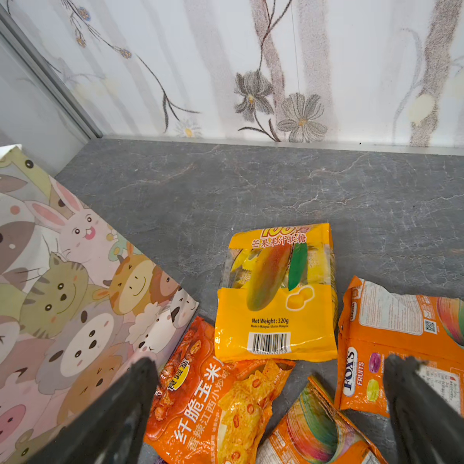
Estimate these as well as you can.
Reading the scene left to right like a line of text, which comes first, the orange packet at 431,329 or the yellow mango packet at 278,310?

the yellow mango packet

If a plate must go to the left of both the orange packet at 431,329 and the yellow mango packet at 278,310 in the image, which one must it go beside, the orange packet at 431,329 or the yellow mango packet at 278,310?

the yellow mango packet

